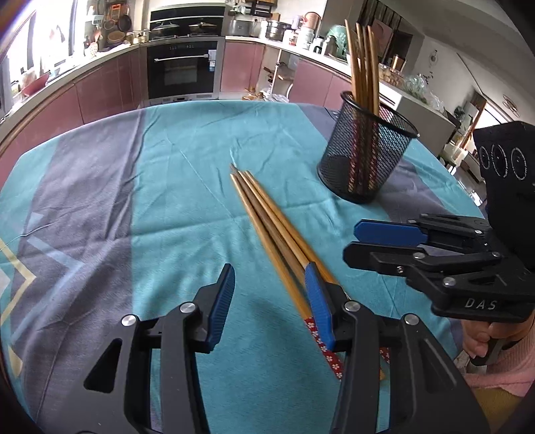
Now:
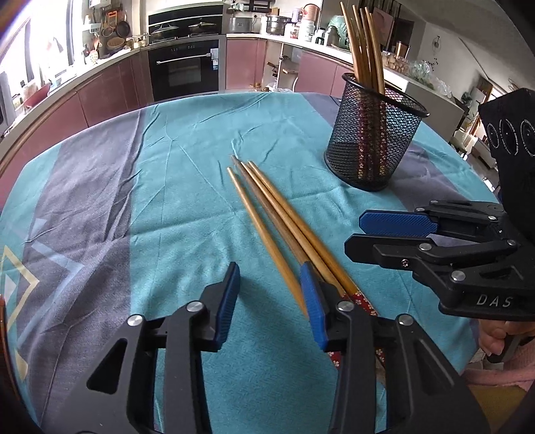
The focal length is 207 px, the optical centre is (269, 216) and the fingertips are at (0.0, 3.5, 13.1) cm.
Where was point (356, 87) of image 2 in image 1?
[353, 107]
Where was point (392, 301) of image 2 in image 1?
[377, 305]
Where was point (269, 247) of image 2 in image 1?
[266, 252]
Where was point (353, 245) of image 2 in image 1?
[351, 252]
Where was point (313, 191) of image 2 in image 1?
[306, 201]
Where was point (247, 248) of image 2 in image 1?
[245, 253]
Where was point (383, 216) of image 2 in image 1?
[378, 226]
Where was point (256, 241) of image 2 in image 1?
[253, 247]
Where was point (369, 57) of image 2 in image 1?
[367, 78]
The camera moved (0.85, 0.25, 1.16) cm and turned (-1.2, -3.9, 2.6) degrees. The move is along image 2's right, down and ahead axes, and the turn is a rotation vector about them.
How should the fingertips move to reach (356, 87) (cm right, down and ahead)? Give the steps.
In image 1: (353, 107)
Lens distortion: too large to triangulate
Depth by eye ≈ 13.1 cm
Right of the camera ≈ 7.0 cm
Down from the camera ≈ -10.3 cm
From the fingertips = (right, down, depth) - fingertips = (7.0, -10.3, 13.1) - (0.0, 3.5, 13.1) = (7.0, -13.8, 0.0) cm
Between the fingers? no
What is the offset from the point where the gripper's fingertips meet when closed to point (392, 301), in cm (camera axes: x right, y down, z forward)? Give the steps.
In image 1: (377, 305)
Lens distortion: too large to triangulate
Depth by eye ≈ 11.9 cm
Right of the camera ≈ 8.8 cm
Down from the camera ≈ 6.1 cm
From the fingertips = (right, down, depth) - fingertips = (8.8, 6.1, 11.9) - (0.0, 3.5, 13.1) = (8.8, 2.6, -1.2) cm
Between the fingers? no
